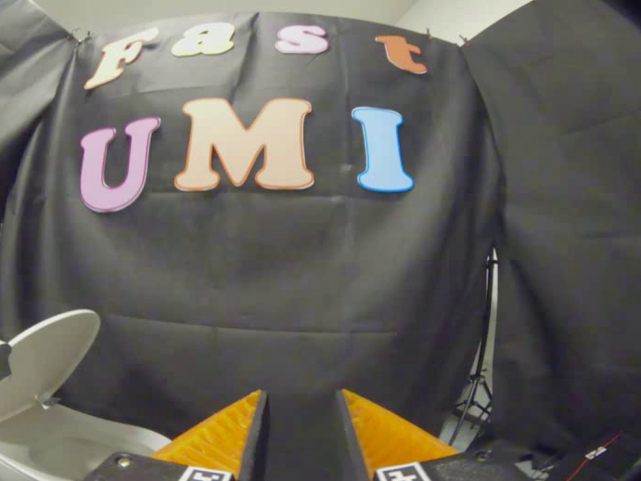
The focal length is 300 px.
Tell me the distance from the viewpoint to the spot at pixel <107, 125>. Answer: That's 65.3 cm.
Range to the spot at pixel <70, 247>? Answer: Looks like 56.3 cm.
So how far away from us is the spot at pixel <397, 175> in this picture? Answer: 74.3 cm from the camera.
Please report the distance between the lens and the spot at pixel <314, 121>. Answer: 74.9 cm from the camera.
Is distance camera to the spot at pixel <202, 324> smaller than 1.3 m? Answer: yes
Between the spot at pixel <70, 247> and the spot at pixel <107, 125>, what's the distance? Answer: The distance is about 42.4 cm.
